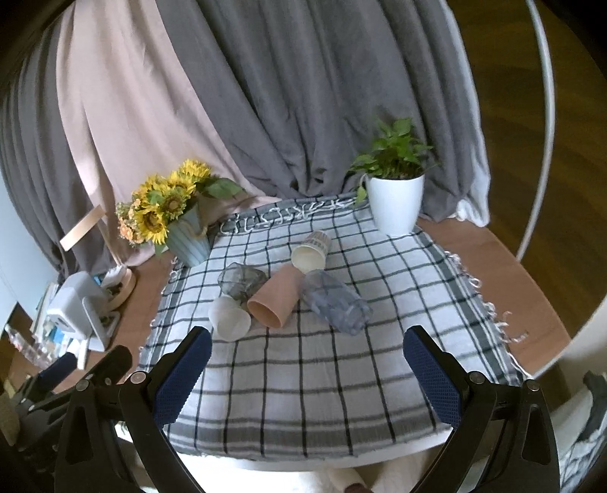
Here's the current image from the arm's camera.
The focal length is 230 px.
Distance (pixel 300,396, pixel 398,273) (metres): 0.301
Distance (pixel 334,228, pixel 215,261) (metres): 0.335
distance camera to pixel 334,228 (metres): 0.618
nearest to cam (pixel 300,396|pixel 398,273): pixel 300,396
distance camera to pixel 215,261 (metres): 0.606
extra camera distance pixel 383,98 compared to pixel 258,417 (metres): 0.146
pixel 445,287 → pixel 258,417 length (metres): 0.401
